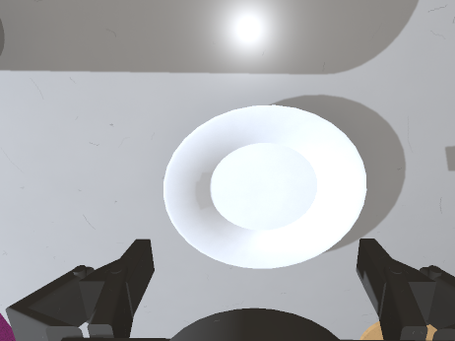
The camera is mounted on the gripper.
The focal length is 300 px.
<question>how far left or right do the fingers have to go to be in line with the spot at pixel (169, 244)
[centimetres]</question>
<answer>Around 7.4 cm to the left.</answer>
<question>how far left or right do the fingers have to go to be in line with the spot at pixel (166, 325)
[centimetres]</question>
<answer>Around 9.3 cm to the left.</answer>
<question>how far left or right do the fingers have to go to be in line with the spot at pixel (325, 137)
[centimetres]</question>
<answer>Around 4.8 cm to the right.</answer>
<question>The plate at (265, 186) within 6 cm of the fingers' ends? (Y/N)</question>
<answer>N</answer>
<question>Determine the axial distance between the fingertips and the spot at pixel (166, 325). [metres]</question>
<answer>It's 0.130 m.</answer>
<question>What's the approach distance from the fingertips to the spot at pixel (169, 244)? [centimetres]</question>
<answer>Looks like 10.7 cm.</answer>
